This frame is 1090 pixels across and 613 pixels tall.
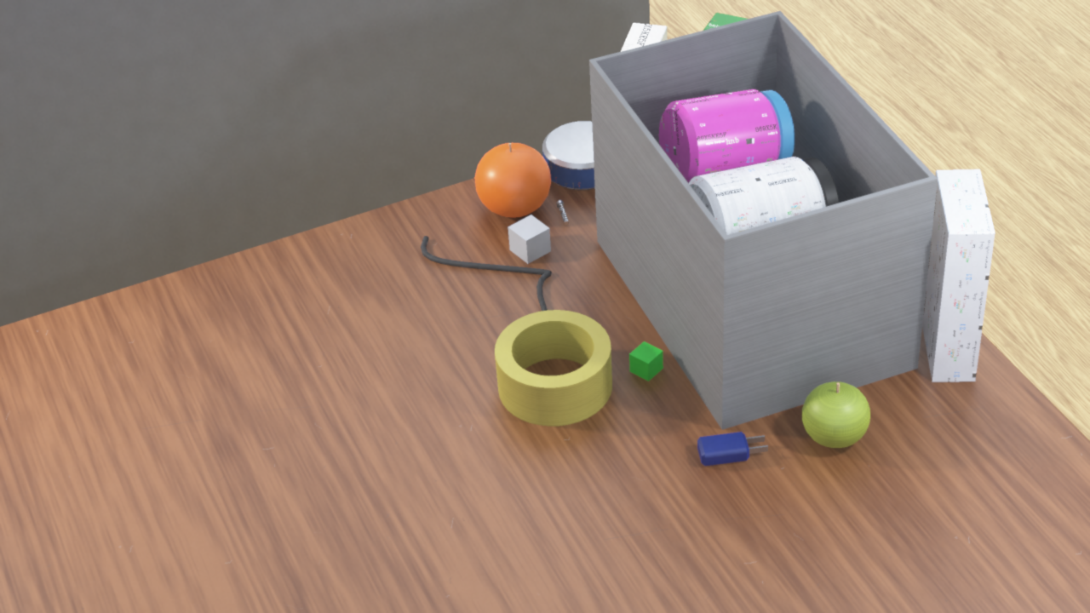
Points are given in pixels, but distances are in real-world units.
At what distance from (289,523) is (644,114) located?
1.738ft

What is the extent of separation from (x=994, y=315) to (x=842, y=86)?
3.833ft

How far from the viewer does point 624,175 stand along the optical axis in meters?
1.744

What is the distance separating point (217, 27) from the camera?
2042 millimetres

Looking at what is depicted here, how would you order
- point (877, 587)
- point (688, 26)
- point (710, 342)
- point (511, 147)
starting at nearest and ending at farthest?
1. point (877, 587)
2. point (710, 342)
3. point (511, 147)
4. point (688, 26)

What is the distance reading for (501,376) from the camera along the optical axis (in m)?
1.692

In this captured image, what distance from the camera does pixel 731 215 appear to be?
1658 mm

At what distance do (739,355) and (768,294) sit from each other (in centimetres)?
6.7

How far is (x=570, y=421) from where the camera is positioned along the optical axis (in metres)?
1.689

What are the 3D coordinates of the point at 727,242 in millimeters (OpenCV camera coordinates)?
(152, -53, 1536)

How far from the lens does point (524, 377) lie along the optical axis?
5.485 ft

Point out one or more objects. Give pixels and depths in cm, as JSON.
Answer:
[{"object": "jar", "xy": [726, 132], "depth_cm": 170.7}]

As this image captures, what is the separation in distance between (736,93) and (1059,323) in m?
1.190

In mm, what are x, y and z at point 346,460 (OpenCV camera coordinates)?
(-180, 139, 1672)

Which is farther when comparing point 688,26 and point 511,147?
point 688,26

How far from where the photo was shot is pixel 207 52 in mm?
2055

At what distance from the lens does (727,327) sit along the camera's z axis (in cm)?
159.7

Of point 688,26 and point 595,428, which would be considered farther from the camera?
point 688,26
